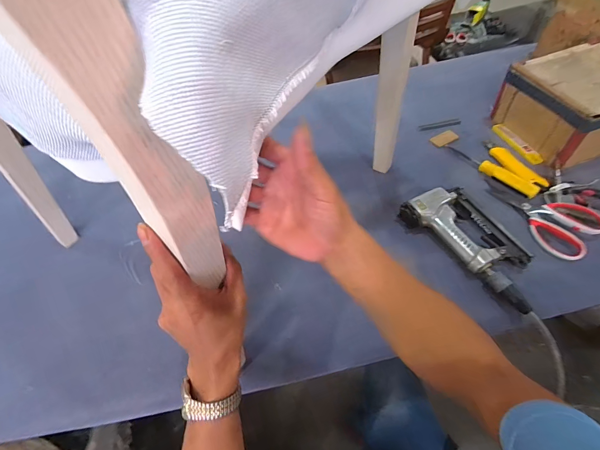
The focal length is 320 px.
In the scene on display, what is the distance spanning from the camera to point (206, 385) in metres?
0.32

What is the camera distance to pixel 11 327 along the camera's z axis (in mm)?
553

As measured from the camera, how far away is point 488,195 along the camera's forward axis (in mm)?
649

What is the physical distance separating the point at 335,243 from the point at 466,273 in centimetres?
36.2

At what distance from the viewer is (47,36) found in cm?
13.7

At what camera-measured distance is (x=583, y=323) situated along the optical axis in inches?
44.27

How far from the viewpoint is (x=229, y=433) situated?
0.33 m

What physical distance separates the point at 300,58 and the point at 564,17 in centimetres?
88.4

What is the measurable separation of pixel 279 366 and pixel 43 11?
47.6cm

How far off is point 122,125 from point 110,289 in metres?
0.50

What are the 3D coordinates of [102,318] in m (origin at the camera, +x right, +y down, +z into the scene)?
(-0.348, 0.164, 0.559)

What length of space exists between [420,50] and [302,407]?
1.73 meters

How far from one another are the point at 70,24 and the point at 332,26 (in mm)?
236

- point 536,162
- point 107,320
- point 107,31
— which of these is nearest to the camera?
point 107,31

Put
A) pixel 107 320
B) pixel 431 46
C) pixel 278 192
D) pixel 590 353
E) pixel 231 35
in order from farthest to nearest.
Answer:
pixel 431 46 > pixel 590 353 > pixel 107 320 > pixel 278 192 > pixel 231 35

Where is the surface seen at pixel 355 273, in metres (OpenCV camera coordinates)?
(0.054, 0.047, 0.308)

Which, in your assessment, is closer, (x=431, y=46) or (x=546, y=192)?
(x=546, y=192)

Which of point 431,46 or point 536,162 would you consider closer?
point 536,162

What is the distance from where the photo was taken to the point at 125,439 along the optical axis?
79.1 centimetres

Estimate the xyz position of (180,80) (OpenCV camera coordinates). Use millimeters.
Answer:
(-60, -73, 159)

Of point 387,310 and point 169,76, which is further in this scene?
point 387,310

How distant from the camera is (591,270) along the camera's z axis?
1.857 feet

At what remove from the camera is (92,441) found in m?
0.64
